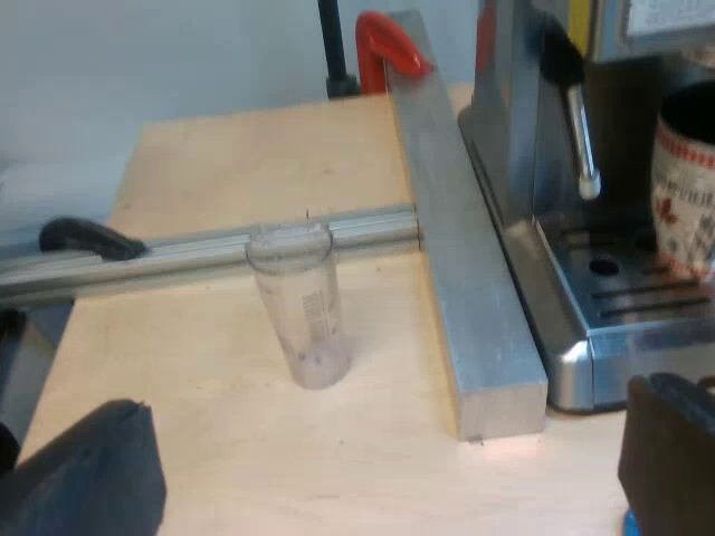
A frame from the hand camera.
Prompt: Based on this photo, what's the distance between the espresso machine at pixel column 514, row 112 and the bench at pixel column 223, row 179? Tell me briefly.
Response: Somewhere around 33.8 cm.

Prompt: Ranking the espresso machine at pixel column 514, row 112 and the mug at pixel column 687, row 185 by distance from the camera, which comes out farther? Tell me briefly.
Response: The espresso machine is the farther one.

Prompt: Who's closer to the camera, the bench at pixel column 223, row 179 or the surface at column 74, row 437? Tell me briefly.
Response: Should be the surface at column 74, row 437.

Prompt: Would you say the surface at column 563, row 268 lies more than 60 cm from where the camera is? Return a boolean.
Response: false

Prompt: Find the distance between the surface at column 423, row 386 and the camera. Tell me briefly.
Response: The camera is 44.7 cm from the surface at column 423, row 386.

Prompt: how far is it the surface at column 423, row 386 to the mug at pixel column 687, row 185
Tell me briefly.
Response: It comes to 19.8 cm.

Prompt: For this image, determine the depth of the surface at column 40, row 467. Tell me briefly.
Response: Somewhere near 9.5 cm.

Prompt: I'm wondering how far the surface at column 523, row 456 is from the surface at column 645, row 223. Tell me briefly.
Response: Best guess: 18.0 cm.

